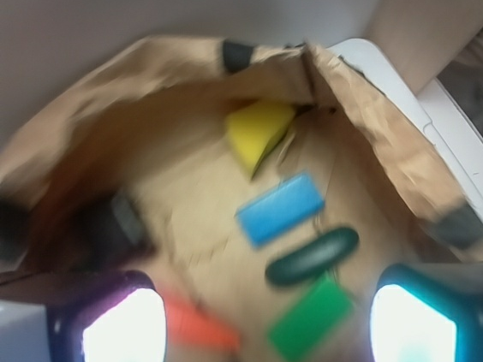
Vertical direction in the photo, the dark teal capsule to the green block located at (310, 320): down.
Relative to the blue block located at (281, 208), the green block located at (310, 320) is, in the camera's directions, 2 cm to the right, 7 cm down and 2 cm back.
